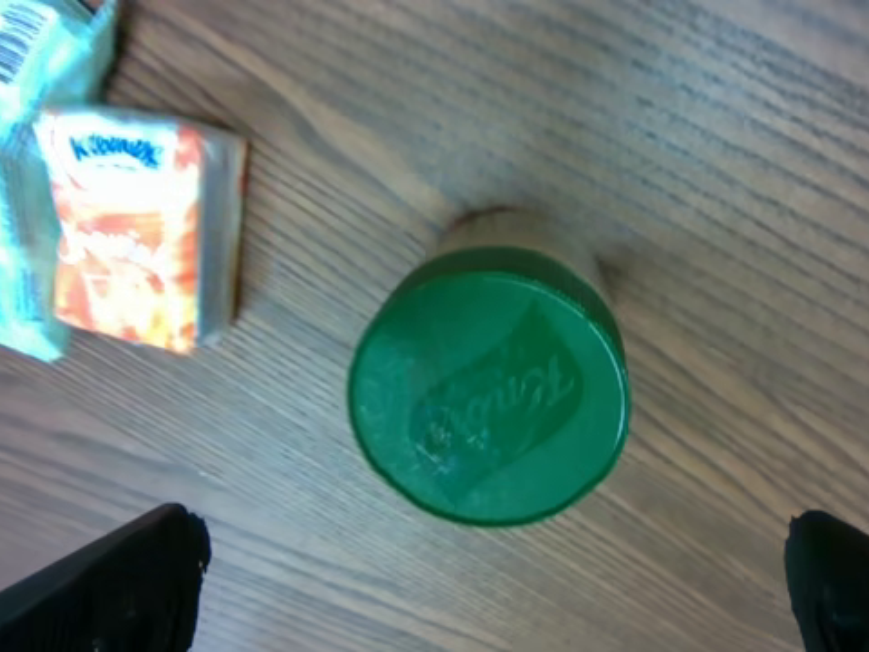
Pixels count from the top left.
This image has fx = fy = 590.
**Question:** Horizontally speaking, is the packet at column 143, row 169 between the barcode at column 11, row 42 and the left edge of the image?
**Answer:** no

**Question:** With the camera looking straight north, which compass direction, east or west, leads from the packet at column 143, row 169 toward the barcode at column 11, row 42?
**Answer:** west

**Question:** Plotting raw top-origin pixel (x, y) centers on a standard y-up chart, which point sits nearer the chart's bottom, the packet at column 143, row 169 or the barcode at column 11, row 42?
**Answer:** the barcode

